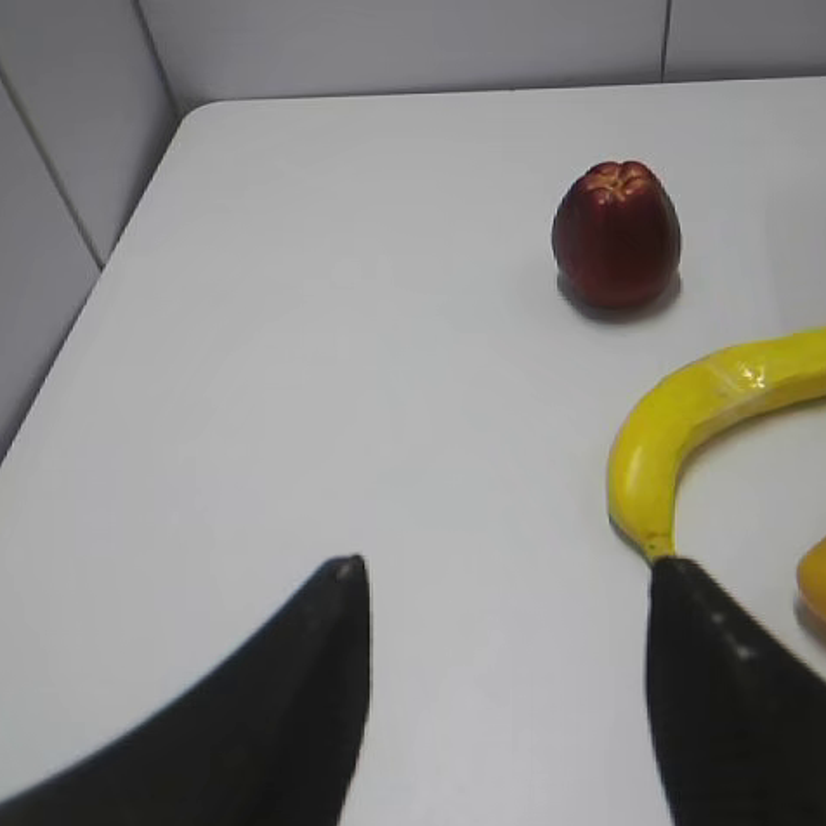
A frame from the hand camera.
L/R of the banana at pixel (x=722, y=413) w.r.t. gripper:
Right
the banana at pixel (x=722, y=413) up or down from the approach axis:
Down
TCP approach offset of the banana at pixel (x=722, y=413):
30.4 centimetres
